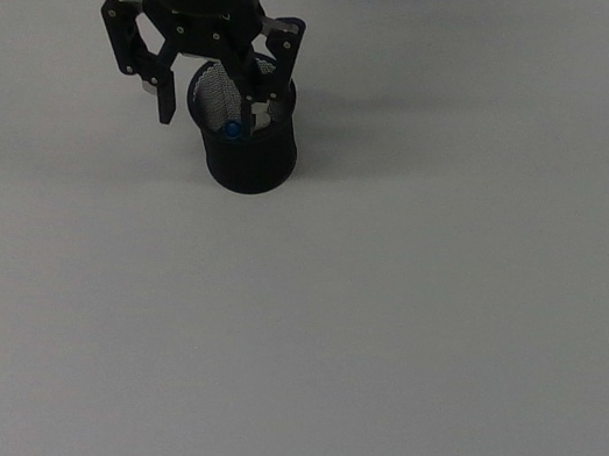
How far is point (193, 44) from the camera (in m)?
0.73
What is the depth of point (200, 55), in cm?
74.0
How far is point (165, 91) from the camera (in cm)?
77.5
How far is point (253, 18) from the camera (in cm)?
71.2
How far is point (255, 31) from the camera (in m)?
0.72
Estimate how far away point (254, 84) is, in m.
0.75
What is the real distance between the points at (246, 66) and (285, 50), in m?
0.04
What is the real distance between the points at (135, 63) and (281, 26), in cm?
11.5
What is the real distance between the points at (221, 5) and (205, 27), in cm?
4.4
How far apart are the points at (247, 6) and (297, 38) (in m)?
0.04
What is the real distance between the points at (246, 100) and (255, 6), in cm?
7.9
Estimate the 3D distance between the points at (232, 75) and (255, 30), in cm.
4.0
